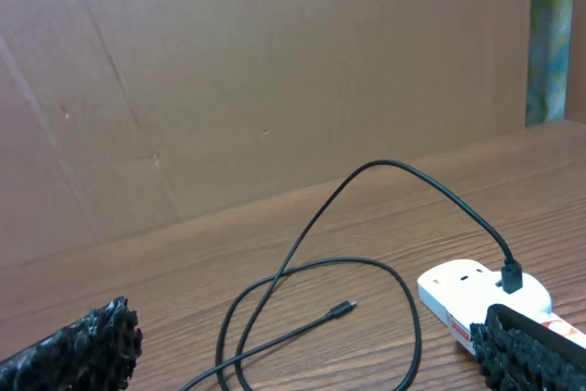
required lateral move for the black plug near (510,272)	right
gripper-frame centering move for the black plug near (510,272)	right by 14 centimetres, down by 9 centimetres
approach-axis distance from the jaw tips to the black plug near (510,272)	14 centimetres
